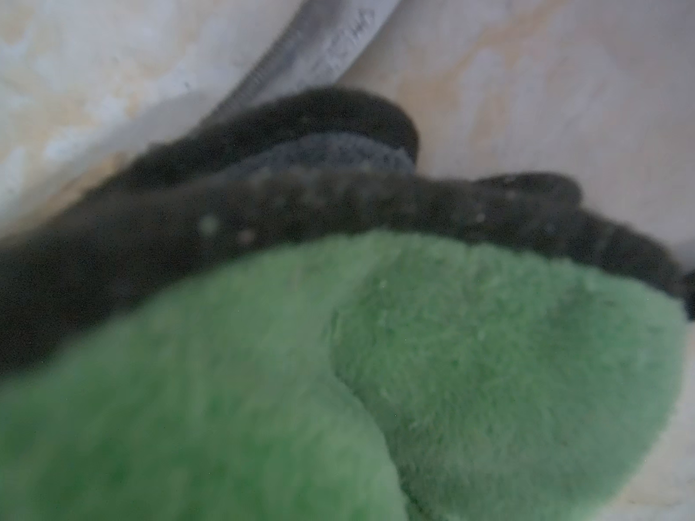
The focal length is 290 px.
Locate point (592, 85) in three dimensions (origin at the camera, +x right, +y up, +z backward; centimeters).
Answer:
(5.4, 3.6, -6.7)

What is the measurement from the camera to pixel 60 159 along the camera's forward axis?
9.5 centimetres

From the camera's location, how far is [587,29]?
6.4cm

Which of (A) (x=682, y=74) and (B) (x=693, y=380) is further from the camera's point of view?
(B) (x=693, y=380)

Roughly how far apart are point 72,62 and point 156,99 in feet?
0.084

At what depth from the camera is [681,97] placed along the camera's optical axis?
0.212 feet

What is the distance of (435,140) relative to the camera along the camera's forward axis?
0.250 ft

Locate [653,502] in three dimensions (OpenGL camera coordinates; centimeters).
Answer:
(10.6, -7.8, -9.7)

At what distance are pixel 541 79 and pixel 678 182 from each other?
4.0cm

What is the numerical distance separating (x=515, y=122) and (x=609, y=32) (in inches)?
0.84

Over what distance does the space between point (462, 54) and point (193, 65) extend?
0.068m

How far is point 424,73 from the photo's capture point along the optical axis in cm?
7.2

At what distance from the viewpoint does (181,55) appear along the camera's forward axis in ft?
0.261

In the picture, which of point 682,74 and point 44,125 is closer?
point 682,74

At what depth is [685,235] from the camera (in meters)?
0.073

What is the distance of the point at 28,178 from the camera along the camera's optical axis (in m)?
0.099

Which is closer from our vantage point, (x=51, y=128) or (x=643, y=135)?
(x=643, y=135)
